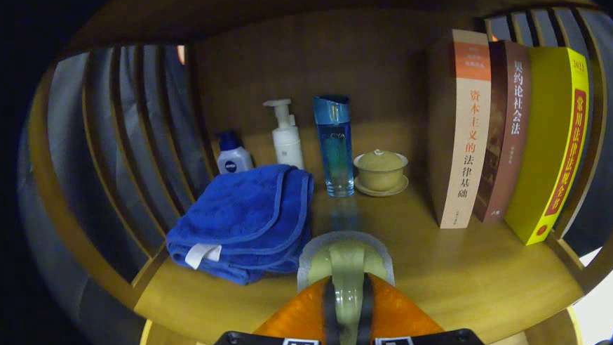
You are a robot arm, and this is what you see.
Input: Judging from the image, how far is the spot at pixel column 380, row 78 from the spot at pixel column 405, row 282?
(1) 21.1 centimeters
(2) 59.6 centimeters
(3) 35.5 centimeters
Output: 3
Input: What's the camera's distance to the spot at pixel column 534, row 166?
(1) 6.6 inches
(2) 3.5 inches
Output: 1
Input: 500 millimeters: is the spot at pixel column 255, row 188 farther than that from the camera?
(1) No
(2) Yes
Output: 1
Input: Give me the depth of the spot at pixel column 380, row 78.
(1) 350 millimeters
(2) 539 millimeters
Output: 1
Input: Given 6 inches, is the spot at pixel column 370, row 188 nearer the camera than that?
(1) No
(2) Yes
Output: 1
